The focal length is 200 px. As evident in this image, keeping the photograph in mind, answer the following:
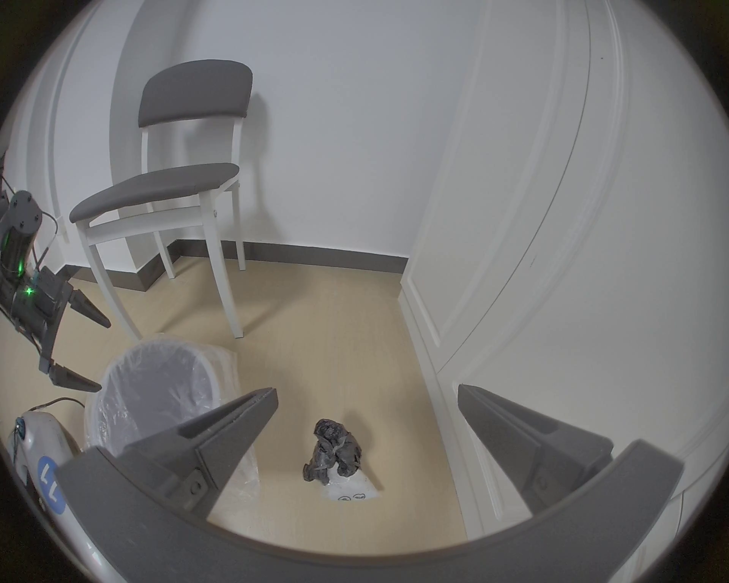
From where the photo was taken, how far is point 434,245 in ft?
1.76

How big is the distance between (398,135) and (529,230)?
621 mm

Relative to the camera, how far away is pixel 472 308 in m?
0.37

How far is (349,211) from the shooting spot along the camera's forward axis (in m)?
0.78

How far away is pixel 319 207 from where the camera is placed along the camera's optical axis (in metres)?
0.75

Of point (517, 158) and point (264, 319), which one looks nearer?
point (517, 158)

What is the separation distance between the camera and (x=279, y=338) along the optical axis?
0.56 meters

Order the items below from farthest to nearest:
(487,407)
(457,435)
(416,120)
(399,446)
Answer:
(416,120) > (399,446) > (457,435) > (487,407)

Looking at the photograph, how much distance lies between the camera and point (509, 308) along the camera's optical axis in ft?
0.91

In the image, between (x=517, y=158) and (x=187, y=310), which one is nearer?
(x=517, y=158)

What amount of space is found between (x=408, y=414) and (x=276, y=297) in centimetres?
58.7

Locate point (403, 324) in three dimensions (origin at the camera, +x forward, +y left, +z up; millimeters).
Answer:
(721, -147, -117)

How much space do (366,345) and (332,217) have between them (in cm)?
53.4

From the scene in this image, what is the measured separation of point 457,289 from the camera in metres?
0.43

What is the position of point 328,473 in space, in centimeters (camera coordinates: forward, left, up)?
(26.5, 6.3, -31.5)

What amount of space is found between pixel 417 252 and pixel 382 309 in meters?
0.26

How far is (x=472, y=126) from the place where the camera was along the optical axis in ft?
1.15

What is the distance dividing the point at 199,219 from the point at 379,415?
0.60m

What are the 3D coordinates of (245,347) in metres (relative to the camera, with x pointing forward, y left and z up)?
(0.506, 0.346, -0.158)

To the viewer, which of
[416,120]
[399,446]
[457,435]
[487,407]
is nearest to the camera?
[487,407]

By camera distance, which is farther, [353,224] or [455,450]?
[353,224]

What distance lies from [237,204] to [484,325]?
0.82 m

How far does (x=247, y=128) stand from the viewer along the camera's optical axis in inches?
20.02
